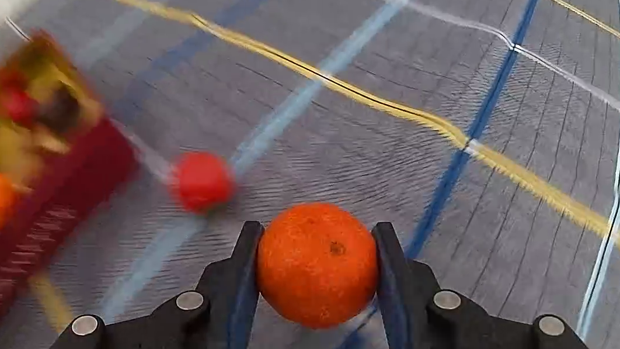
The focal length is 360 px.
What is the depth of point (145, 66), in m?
0.238
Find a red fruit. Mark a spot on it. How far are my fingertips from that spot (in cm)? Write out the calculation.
Where the fingertips would meet: at (320, 239), depth ≈ 12.9 cm
Red fruit: at (201, 185), depth ≈ 15.6 cm
Ahead = object depth - fingertip depth = 15.6 - 12.9 = 2.7 cm
Right of the fingertips ≈ -5.3 cm
Down from the fingertips ≈ -1.6 cm
Straight-line distance = √(ahead² + right² + down²) = √(2.7² + (-5.3)² + (-1.6)²) = 6.2 cm
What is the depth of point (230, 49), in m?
0.240
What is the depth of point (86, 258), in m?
0.154
